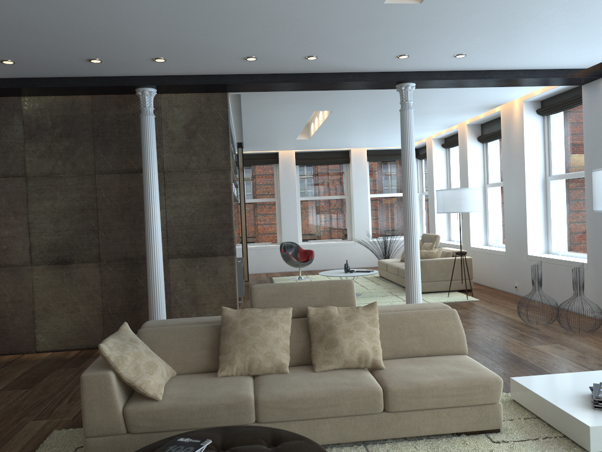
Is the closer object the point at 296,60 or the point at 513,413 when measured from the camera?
the point at 513,413

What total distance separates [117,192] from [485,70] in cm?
444

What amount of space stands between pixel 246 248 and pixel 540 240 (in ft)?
19.8

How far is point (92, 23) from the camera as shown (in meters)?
4.03

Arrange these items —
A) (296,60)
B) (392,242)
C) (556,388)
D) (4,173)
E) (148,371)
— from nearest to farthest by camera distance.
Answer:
(148,371), (556,388), (296,60), (4,173), (392,242)

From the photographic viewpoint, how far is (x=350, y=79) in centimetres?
580

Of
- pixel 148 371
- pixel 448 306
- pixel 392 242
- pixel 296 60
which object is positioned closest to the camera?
pixel 148 371

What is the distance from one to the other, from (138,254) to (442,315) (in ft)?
12.0

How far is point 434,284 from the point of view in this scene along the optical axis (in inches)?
344

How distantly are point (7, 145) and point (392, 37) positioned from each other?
435 centimetres

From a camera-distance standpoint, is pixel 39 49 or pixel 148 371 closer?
pixel 148 371

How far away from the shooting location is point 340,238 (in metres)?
13.5

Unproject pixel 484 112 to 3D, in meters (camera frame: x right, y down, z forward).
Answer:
(3.05, -1.89, 8.65)

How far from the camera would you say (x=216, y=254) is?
611 cm

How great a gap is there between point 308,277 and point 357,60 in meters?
6.85

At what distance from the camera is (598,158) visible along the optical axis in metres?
6.25

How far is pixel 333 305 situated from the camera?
12.7 ft

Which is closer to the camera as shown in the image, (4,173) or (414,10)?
(414,10)

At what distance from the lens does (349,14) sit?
13.4 ft

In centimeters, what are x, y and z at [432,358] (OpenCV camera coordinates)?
(93, 94, 371)

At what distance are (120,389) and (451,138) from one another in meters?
9.79

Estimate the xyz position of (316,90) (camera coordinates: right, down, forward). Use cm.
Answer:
(20, -171, 661)

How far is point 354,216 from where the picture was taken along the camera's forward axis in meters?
13.2
